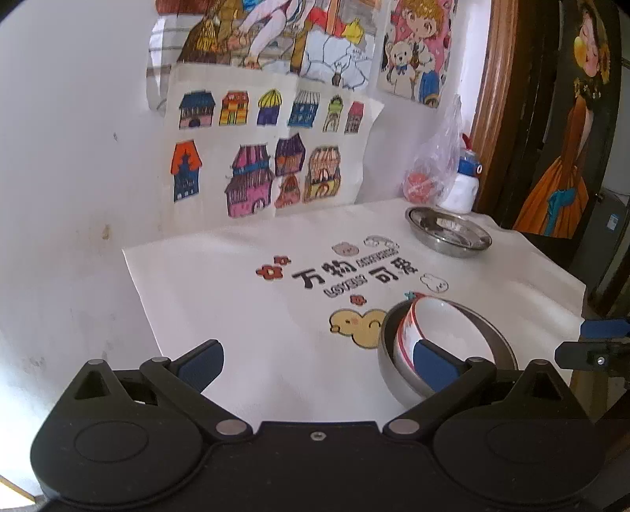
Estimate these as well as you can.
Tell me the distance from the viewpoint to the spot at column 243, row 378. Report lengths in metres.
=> 0.219 m
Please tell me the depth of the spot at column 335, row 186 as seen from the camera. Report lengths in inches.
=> 20.6 in
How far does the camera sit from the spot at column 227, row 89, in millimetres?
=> 313 mm
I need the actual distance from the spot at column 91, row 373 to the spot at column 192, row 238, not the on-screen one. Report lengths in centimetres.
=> 33.3 cm
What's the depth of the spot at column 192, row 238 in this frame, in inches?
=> 14.9 in
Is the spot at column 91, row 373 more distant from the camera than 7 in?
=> no
